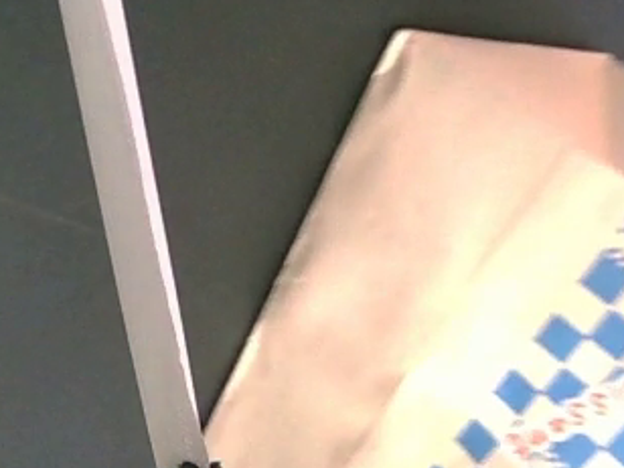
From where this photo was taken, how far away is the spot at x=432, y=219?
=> 28.4 cm
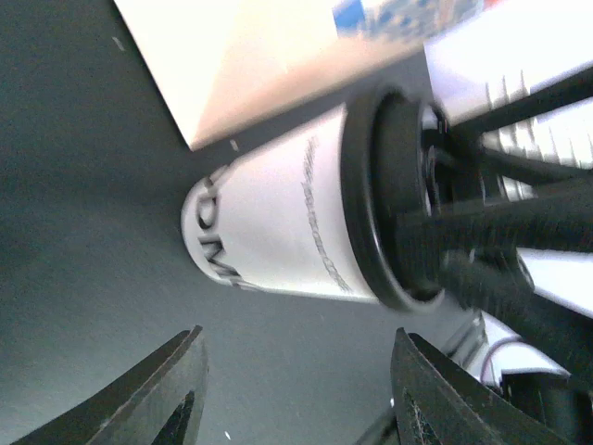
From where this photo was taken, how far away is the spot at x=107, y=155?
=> 16.2 cm
